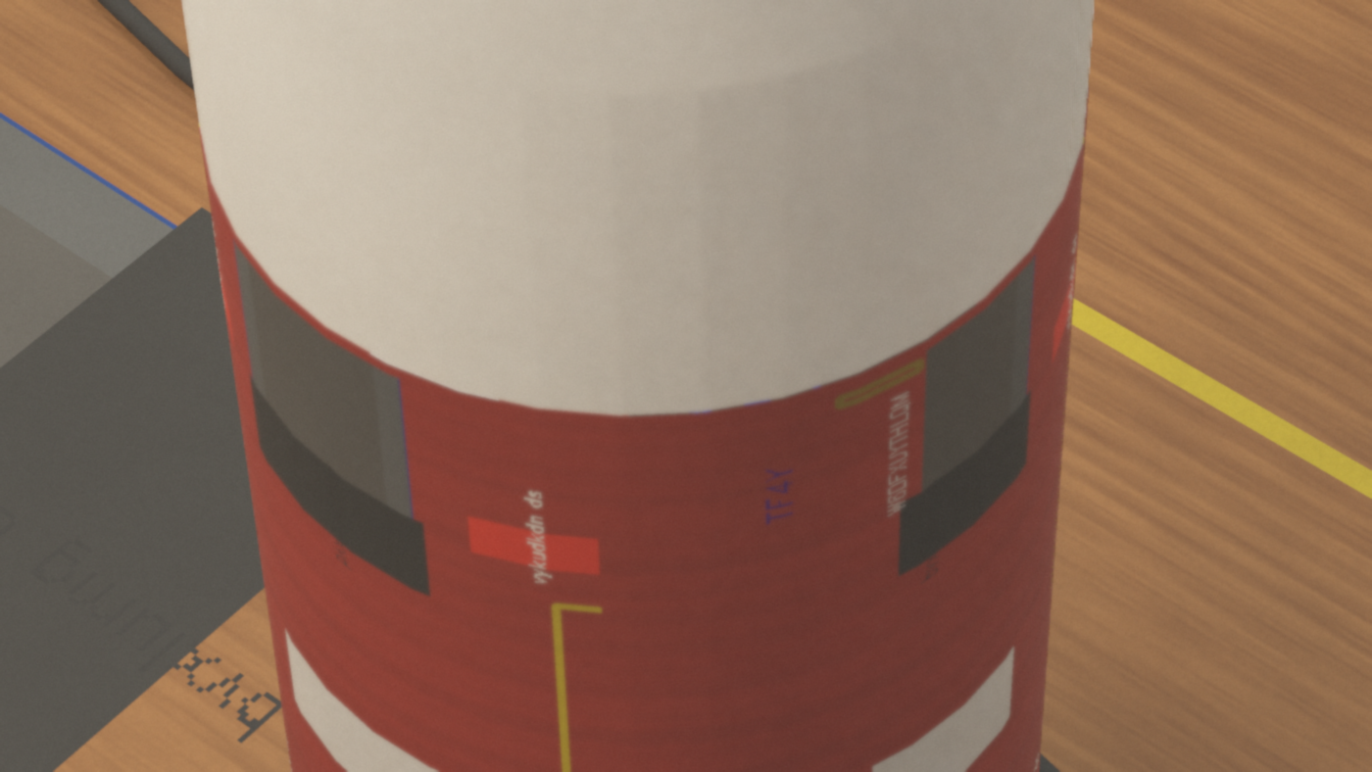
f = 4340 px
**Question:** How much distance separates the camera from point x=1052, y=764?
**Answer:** 19.9 in

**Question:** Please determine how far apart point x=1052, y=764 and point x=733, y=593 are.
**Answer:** 5.8 in

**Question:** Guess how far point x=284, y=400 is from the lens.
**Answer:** 14.5 in

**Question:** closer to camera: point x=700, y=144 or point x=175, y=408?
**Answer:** Point x=700, y=144

